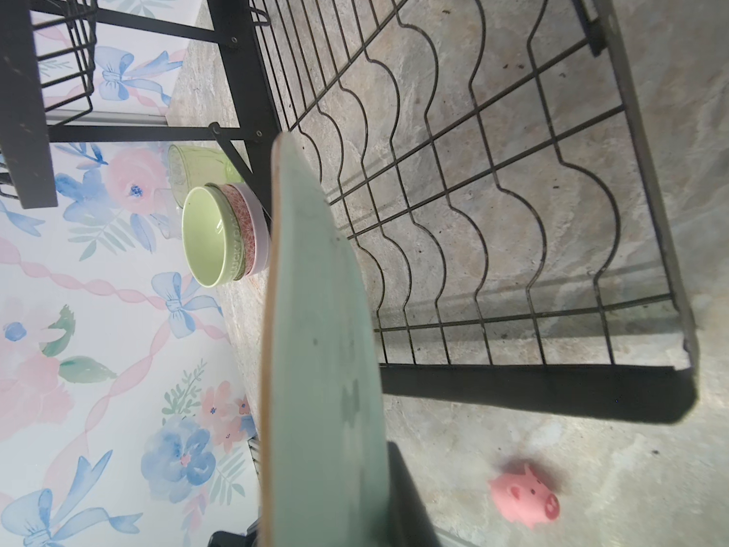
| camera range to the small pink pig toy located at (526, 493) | 24.6 cm |
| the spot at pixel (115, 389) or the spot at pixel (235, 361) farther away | the spot at pixel (235, 361) |
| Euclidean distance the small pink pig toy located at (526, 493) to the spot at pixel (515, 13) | 30.1 cm |
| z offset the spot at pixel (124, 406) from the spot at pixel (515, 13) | 40.1 cm |
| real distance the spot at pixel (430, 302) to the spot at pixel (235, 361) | 61.5 cm |
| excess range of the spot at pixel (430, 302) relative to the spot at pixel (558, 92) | 9.5 cm |
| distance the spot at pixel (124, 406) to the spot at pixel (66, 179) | 44.2 cm |
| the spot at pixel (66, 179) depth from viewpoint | 62.2 cm |
